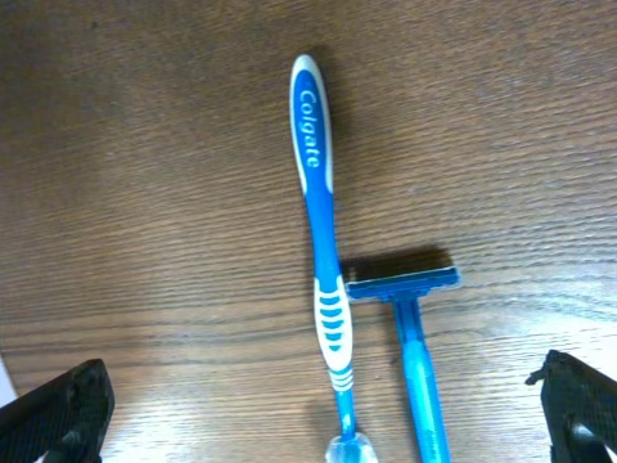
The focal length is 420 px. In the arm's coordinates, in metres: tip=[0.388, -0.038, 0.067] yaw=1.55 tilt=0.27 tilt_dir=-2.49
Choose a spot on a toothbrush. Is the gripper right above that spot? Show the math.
Toothbrush: pixel (304, 91)
Where the gripper would land: (339, 286)
Gap right in the picture ≈ -0.013 m
Gap up in the picture ≈ 0.070 m
Picture right, in the arm's axes = (cos(yaw), sin(yaw)) = (cos(1.55), sin(1.55)) = (0.021, 1.000)
Picture up, in the arm's axes = (-sin(yaw), cos(yaw)) = (-1.000, 0.021)
Move = gap right × picture right + gap up × picture up = -0.013 × (0.021, 1.000) + 0.070 × (-1.000, 0.021) = (-0.070, -0.012) m
New position = tip + move = (0.388, -0.038) + (-0.070, -0.012) = (0.318, -0.050) m
Distance to move = √((-0.070)² + (-0.012)²) = 0.071 m
Lined up (within 0.02 m)? 0.071 ≥ 0.02, so no
